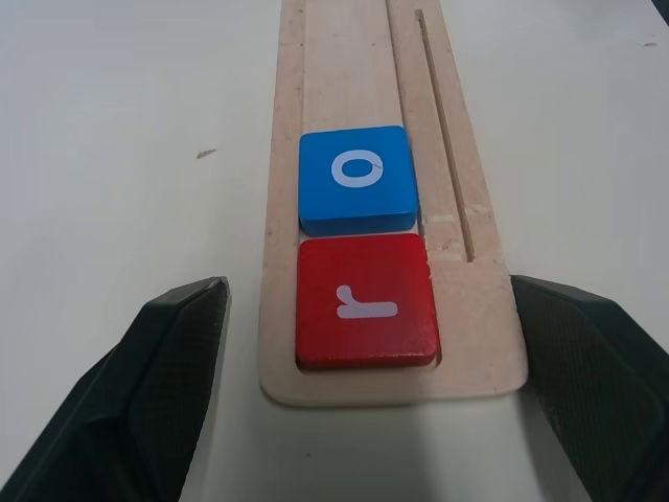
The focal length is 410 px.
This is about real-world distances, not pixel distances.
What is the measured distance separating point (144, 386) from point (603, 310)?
0.077 metres

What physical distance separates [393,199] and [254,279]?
0.140ft

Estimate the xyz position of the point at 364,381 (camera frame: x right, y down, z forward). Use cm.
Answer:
(0.6, 2.8, 8.8)

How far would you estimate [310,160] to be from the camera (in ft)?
0.365

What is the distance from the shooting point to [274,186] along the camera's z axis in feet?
0.393

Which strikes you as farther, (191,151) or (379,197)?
(191,151)

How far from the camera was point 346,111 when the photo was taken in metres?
0.133

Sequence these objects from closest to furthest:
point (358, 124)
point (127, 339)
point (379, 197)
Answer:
1. point (127, 339)
2. point (379, 197)
3. point (358, 124)

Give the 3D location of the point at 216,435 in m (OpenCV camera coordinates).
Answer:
(-0.026, 0.041, 0.091)

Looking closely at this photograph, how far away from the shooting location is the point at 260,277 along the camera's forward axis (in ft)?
0.367

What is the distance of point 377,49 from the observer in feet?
0.482

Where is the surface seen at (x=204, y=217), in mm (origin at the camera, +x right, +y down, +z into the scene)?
(-39, -11, 124)

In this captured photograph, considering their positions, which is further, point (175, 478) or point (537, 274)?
point (537, 274)

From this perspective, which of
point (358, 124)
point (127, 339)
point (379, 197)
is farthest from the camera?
point (358, 124)

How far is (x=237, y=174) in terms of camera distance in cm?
13.2

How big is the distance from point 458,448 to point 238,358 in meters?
0.054

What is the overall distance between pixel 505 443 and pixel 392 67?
0.390ft

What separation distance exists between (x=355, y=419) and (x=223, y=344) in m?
0.038

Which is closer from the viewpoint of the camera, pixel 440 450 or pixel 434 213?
pixel 440 450

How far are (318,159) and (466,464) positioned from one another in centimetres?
8.1

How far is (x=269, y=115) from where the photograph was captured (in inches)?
5.69

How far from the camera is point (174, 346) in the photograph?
0.232ft

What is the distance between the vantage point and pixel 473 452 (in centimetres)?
8.7
